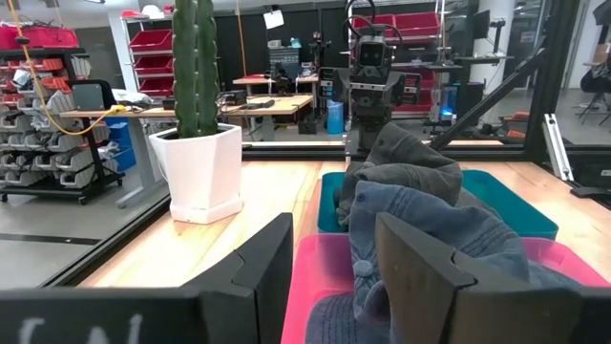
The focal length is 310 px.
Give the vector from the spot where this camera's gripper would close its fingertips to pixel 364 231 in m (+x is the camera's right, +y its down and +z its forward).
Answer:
(0.041, 0.033, 0.175)

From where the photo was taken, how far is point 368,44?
0.553m

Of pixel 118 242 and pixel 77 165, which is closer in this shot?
pixel 118 242

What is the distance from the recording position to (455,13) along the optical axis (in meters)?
4.020

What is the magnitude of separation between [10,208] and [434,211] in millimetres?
4276

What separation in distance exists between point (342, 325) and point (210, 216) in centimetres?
32.8

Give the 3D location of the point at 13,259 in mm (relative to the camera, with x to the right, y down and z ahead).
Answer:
(-2205, 629, 2293)

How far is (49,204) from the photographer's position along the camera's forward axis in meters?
3.190

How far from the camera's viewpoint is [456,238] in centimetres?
25.4

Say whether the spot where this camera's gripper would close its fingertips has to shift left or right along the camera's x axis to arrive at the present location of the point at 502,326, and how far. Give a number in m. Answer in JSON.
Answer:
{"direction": "right", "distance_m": 0.020}

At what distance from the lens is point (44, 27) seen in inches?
107.12

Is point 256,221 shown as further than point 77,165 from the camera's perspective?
No

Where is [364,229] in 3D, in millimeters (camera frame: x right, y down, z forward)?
(51, 50, 285)

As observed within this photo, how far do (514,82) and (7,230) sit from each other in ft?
12.438

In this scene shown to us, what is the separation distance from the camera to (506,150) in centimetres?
73.9

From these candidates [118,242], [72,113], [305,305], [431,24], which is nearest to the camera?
[305,305]

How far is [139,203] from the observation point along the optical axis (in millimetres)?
3132

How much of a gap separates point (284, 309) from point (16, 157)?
4411mm

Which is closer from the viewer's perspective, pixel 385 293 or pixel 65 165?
pixel 385 293

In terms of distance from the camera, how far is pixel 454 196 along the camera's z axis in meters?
0.358

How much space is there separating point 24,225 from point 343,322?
3632 mm

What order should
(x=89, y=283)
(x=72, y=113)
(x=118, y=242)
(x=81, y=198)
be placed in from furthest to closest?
(x=81, y=198) > (x=72, y=113) > (x=118, y=242) > (x=89, y=283)

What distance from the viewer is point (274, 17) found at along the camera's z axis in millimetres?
4437

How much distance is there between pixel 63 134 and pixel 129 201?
85.1cm

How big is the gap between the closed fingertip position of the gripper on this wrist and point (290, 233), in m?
0.022

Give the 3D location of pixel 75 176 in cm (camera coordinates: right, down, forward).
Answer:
(-235.1, 0.9, 309.4)

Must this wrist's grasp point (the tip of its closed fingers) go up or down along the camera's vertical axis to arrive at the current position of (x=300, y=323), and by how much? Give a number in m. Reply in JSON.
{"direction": "down", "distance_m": 0.125}
